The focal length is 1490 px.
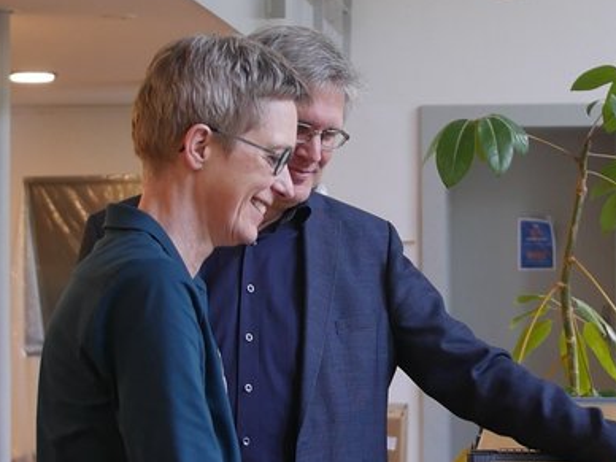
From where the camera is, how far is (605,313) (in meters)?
8.23

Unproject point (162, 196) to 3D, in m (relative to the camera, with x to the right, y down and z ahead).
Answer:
(-0.16, -0.04, 1.67)

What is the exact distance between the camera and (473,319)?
8.28 m

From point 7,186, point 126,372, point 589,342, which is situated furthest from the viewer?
point 7,186

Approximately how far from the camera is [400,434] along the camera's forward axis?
7.19 metres

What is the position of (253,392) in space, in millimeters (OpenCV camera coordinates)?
(-82, 242, 2225)

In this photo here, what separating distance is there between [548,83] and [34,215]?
3060 mm

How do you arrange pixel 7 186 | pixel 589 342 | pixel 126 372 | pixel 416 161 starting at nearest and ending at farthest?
pixel 126 372
pixel 589 342
pixel 7 186
pixel 416 161

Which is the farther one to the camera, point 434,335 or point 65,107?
point 65,107

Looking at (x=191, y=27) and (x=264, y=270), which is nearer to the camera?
(x=264, y=270)

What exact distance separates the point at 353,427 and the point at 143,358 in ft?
2.68

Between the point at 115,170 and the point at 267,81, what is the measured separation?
6952 mm

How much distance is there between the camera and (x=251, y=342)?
2250 millimetres

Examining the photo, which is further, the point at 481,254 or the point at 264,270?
the point at 481,254

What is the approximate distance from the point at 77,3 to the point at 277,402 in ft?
10.1

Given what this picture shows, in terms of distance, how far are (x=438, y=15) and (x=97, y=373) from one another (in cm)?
644

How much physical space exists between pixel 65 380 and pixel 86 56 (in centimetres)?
512

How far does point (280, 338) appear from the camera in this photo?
2.27 metres

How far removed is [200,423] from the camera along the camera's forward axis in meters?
1.50

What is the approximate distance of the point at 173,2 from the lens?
4976 millimetres

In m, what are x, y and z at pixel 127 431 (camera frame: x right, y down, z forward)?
(-0.18, 0.20, 1.51)

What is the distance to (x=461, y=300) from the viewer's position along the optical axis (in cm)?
830

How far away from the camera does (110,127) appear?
860 centimetres
